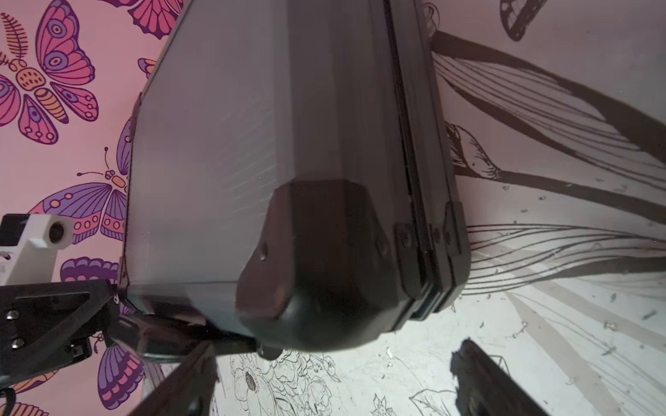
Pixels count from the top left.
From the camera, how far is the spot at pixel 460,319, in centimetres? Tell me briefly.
The z-distance from the camera to the spot at pixel 460,319 is 16.2 cm.
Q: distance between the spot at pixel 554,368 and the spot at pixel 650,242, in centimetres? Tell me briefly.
The spot at pixel 554,368 and the spot at pixel 650,242 are 6.3 cm apart.
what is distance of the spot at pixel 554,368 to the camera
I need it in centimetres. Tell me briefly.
From the viewpoint of this photo, the spot at pixel 554,368 is 13.2 cm away.
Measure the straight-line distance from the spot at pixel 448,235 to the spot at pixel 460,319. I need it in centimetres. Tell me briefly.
Straight-line distance, the spot at pixel 448,235 to the spot at pixel 460,319: 5.6 cm.
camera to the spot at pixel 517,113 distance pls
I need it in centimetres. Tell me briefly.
The spot at pixel 517,113 has a depth from the camera of 14.2 cm.
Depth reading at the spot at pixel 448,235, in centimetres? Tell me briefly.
Looking through the camera, the spot at pixel 448,235 is about 13.5 cm away.
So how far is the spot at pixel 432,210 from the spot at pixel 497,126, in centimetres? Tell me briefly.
The spot at pixel 432,210 and the spot at pixel 497,126 are 6.1 cm apart.
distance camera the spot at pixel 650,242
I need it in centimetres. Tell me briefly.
The spot at pixel 650,242 has a depth from the camera of 11.0 cm.
